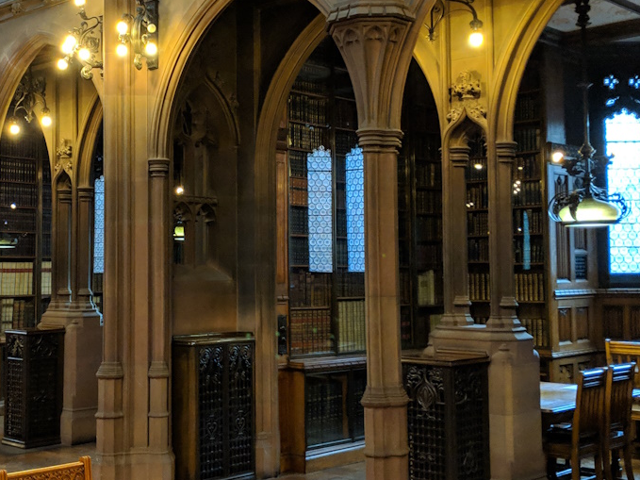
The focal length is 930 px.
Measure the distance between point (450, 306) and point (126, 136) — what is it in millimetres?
2800

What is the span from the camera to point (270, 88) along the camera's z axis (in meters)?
8.05

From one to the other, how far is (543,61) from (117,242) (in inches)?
214

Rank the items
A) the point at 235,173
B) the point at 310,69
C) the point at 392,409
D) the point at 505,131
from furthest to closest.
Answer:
the point at 310,69 → the point at 235,173 → the point at 505,131 → the point at 392,409

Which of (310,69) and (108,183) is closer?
(108,183)

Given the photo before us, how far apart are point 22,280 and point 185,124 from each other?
5.36 metres

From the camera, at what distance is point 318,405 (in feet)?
27.7

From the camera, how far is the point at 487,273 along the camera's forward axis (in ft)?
35.5

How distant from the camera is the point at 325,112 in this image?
9863 millimetres

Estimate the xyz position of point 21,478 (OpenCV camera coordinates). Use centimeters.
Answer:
(-116, 93, 356)

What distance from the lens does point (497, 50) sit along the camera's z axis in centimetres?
674

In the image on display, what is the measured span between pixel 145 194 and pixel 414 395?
2.64m

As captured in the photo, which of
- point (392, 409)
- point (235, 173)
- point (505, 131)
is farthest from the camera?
point (235, 173)

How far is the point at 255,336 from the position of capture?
26.1ft

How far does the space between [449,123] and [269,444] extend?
122 inches

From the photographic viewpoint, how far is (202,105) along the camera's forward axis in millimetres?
7882

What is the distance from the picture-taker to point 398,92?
578 centimetres

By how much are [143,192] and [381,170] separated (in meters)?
2.28

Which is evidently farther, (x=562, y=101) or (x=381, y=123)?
(x=562, y=101)

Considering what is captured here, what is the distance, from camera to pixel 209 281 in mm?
7884

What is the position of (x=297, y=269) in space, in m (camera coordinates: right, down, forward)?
(-0.23, 0.30, 9.52)

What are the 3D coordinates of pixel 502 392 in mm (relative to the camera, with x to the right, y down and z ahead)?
(1197, 1003, 6241)

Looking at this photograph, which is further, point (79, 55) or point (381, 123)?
point (79, 55)
